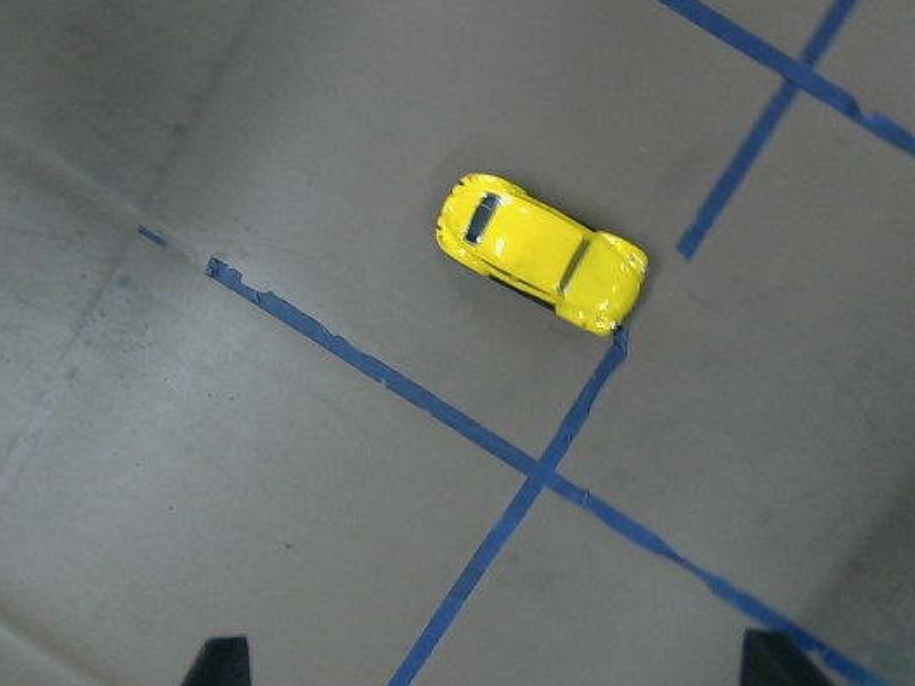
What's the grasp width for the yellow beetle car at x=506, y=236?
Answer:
About 4.2 centimetres, judging by the image.
